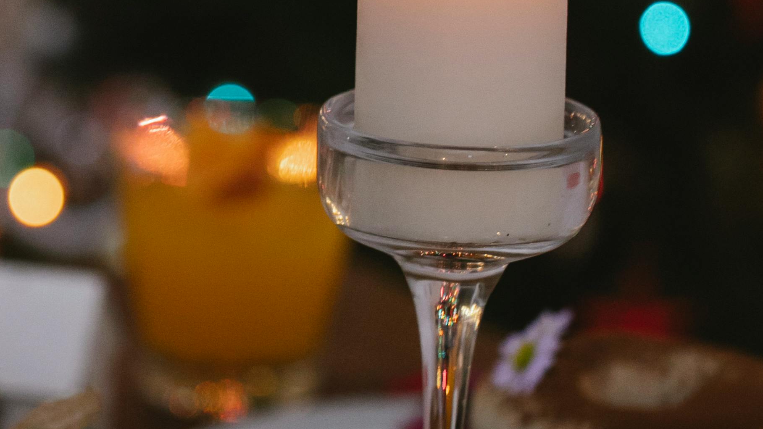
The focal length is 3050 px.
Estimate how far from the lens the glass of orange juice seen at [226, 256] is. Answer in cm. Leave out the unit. 124.3
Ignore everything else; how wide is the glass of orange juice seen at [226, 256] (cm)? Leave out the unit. 9.1
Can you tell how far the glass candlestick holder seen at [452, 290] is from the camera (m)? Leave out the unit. 0.842
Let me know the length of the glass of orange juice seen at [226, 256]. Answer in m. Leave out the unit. 0.132
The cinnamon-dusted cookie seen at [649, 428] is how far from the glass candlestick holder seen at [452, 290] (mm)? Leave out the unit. 94
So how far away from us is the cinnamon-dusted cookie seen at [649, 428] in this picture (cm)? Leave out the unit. 90.1
